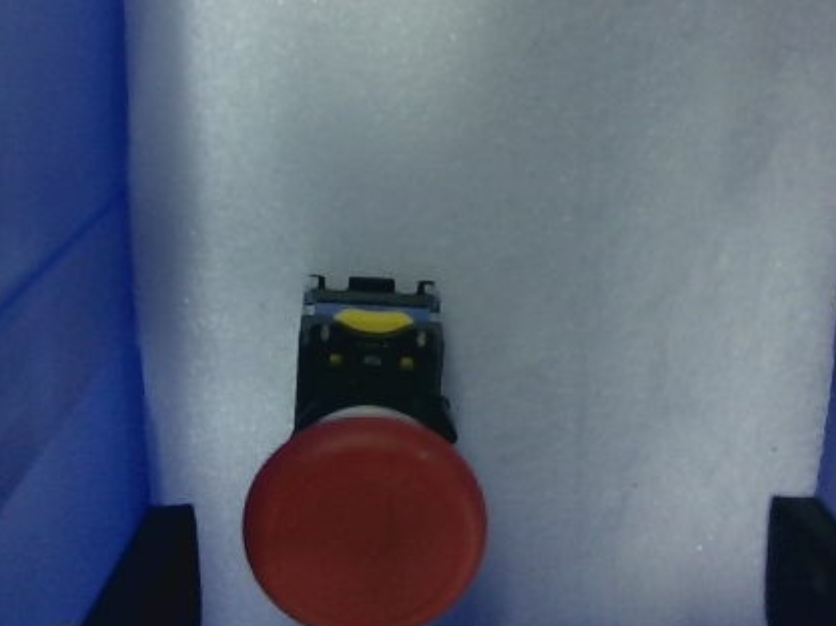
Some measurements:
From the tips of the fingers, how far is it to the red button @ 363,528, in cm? 2.5 cm
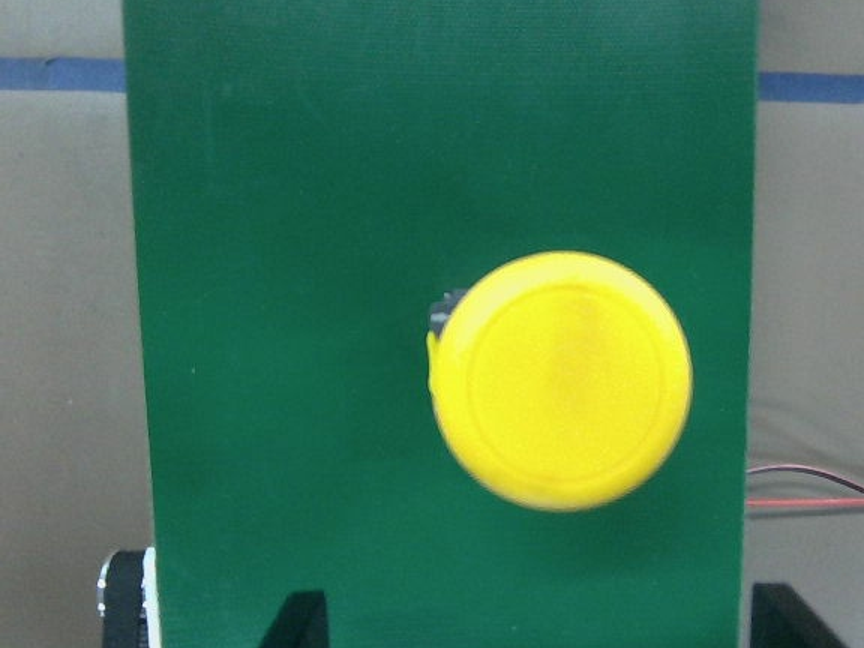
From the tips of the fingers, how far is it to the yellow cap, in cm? 5.8 cm
